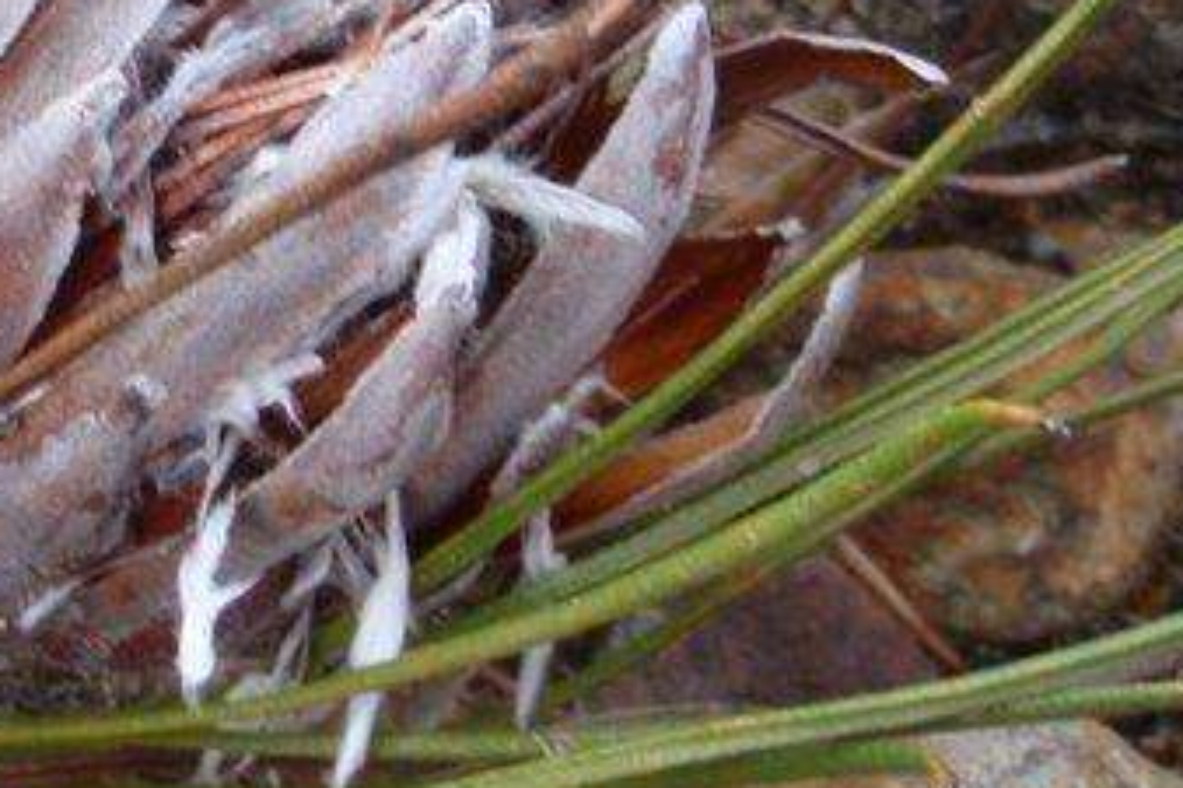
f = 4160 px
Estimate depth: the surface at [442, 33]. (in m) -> About 0.237 m
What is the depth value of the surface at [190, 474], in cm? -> About 24.7 cm
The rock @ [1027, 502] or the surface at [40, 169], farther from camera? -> The rock @ [1027, 502]
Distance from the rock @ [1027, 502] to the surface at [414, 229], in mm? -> About 97 mm
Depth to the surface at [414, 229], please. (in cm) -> About 23.9 cm
